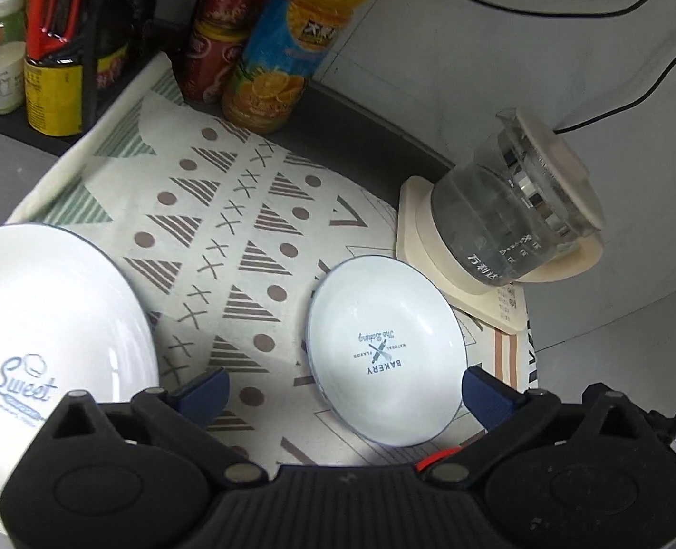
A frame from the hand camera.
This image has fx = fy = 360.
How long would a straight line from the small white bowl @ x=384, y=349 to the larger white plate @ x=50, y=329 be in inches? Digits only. 11.3
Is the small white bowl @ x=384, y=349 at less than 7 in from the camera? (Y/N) N
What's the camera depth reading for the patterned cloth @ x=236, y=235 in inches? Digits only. 12.1
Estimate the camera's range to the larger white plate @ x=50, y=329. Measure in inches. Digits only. 7.4
